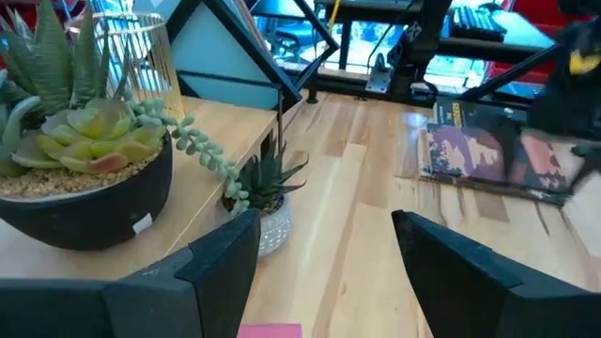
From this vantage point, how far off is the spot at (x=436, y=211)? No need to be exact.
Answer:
Roughly 46 centimetres from the viewpoint.
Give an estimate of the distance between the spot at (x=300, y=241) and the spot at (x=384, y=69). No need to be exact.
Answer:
It comes to 65 centimetres.
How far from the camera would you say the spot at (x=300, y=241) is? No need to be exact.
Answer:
Estimated at 41 centimetres.
